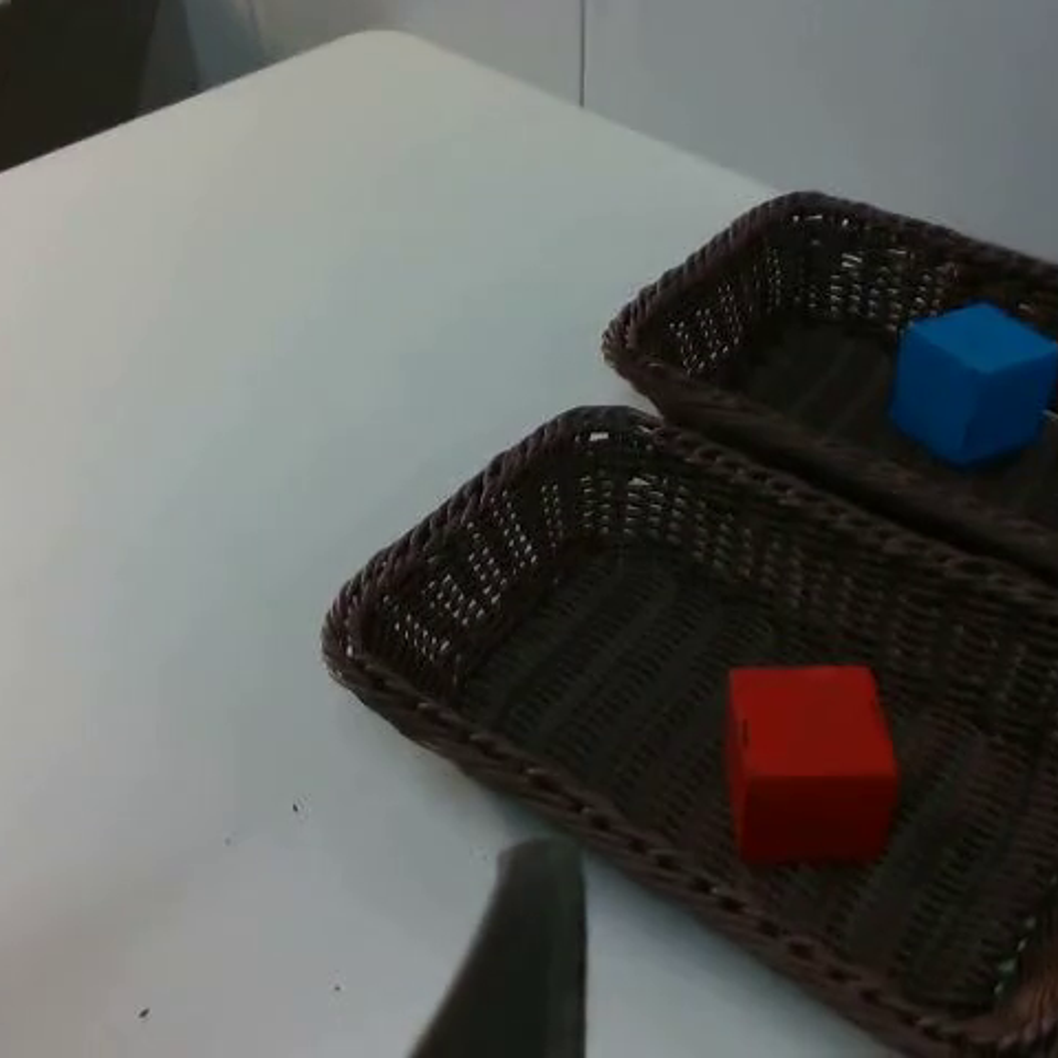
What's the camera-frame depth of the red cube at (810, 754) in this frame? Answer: 44.8 cm
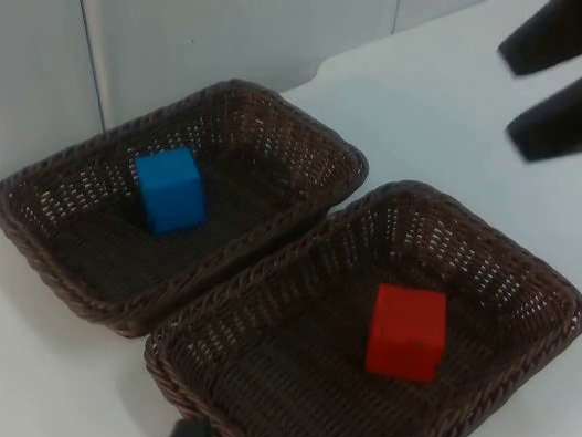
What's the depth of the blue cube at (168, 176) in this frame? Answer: 57.6 cm
